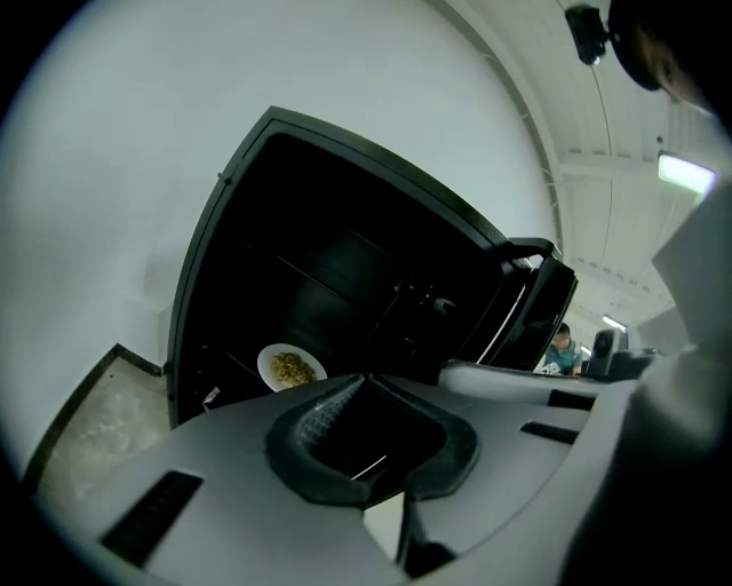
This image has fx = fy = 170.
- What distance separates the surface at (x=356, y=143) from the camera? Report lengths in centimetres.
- around 14.8 centimetres
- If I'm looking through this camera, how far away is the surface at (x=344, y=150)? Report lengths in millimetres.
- around 150 millimetres
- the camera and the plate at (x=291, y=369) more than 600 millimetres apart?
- no
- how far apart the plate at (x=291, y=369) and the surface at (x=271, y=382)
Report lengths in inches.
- around 2.3 inches
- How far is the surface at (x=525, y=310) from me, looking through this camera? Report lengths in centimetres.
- around 13.5 centimetres
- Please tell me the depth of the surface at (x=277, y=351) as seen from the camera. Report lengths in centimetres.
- around 34.4 centimetres
